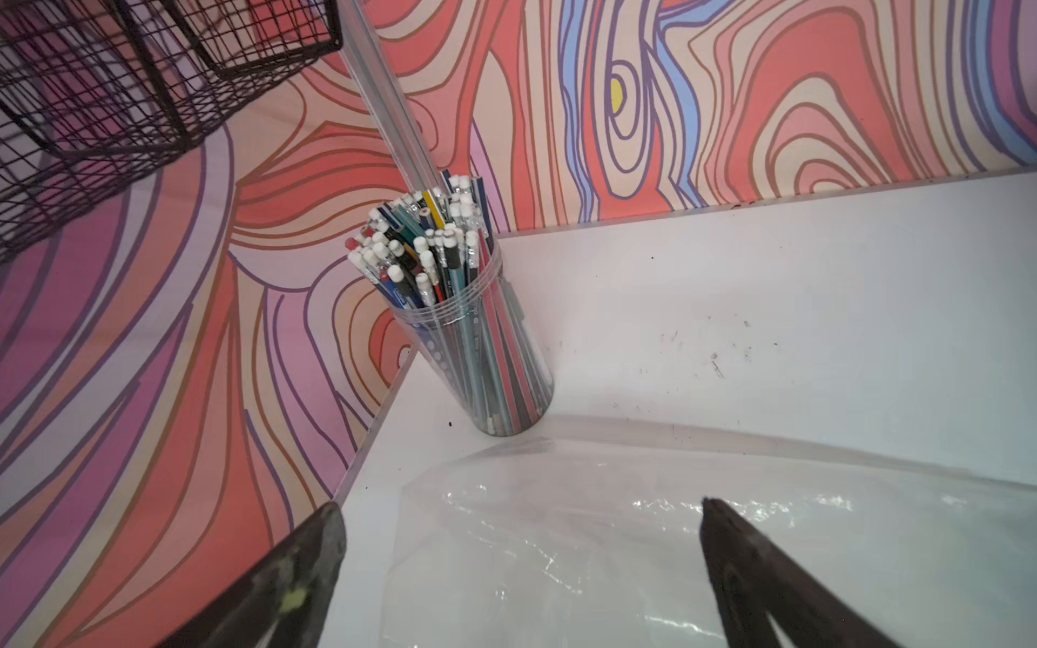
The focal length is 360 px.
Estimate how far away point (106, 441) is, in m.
0.225
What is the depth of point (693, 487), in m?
0.245
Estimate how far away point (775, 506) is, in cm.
22.4
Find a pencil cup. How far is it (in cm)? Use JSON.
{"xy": [470, 333], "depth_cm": 23.5}
